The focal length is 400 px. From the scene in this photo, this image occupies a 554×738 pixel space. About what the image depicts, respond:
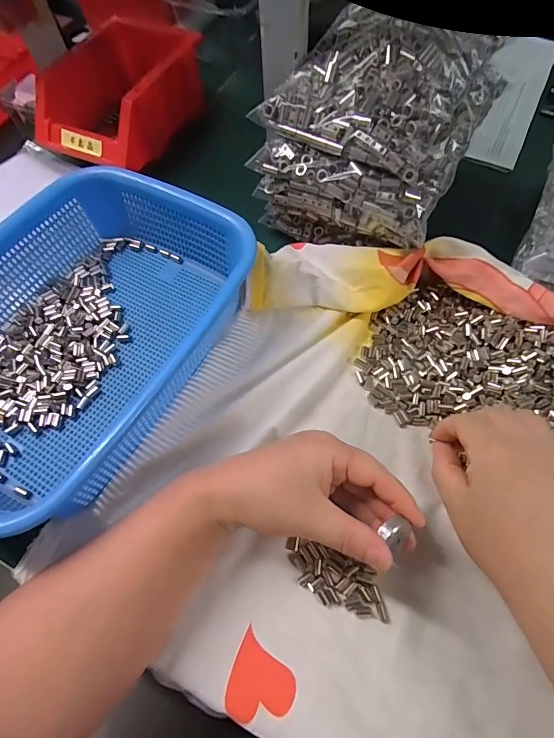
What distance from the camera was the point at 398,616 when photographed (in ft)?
0.875

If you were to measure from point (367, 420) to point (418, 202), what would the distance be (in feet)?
0.581

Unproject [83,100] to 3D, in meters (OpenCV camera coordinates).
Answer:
(-0.224, -0.310, 0.465)

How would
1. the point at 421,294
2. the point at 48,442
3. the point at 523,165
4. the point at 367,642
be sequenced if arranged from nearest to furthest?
the point at 367,642 < the point at 48,442 < the point at 421,294 < the point at 523,165

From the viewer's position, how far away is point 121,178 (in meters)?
0.359

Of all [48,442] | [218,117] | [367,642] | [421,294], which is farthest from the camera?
[218,117]

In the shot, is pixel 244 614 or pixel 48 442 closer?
pixel 244 614

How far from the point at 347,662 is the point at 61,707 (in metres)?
0.164

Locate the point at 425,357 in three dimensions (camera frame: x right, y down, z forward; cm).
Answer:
(12.6, -1.0, 34.3)

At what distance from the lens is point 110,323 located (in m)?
0.365

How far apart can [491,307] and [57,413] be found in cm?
37.4

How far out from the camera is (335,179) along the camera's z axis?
0.324m

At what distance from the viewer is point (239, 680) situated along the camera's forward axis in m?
0.252

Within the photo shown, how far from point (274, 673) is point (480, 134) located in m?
0.584

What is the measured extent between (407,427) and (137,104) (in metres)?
0.412

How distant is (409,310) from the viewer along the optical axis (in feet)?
1.209

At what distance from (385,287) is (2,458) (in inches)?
13.18

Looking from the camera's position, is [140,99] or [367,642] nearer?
[367,642]

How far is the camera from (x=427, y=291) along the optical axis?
37.9 centimetres

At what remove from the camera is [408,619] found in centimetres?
26.6

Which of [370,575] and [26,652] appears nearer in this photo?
[26,652]

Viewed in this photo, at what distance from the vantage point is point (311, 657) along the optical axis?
0.258 meters

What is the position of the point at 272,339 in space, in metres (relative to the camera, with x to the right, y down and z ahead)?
(-0.004, -0.026, 0.360)
